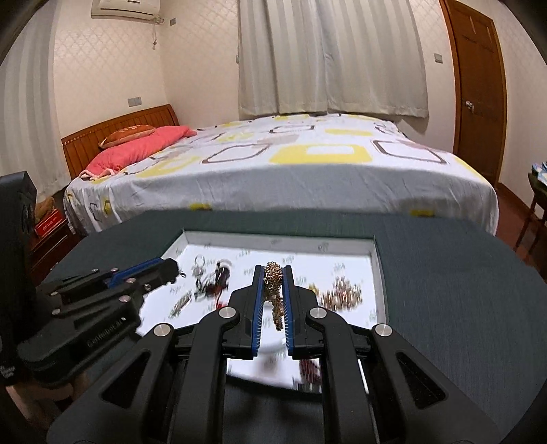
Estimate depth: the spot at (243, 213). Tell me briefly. Around 19.4 inches.
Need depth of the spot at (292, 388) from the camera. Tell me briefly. The spot at (292, 388) sits about 5.0 inches away.
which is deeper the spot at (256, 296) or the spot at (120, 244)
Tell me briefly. My answer is the spot at (120, 244).
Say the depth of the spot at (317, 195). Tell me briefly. Depth: 18.1 inches.
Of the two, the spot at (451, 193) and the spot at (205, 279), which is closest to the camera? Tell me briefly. Closer: the spot at (205, 279)
